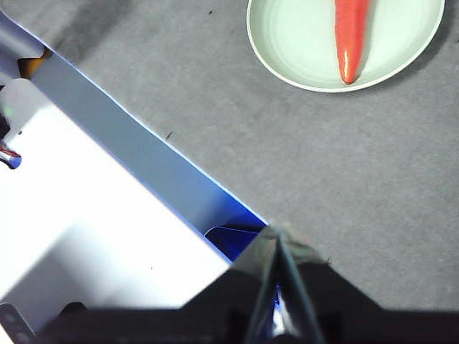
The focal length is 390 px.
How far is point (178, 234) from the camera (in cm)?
38.9
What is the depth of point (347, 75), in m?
0.375
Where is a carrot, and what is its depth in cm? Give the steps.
Pixel: (352, 10)
Opposite edges: (335, 17), (367, 18)
Span in pixels = sqrt((367 - 335)^2 + (18 - 17)^2) = 32 px
True span: about 3.2 cm
Depth = focal length * true span / span in pixels = 390 * 3.2 / 32 = 39.0 cm
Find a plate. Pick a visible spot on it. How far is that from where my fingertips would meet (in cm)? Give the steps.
Where the fingertips would meet: pixel (278, 232), depth: about 13.4 cm
Plate: pixel (290, 12), depth: about 43.1 cm
Forward = object depth - fingertip depth = 43.1 - 13.4 = 29.7 cm
Right of the fingertips: about 1.2 cm
Down from the fingertips: about -18.7 cm
Distance = sqrt(forward^2 + right^2 + down^2) = sqrt(29.7^2 + 1.2^2 + (-18.7)^2) = 35.1 cm
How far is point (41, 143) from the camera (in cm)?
46.1
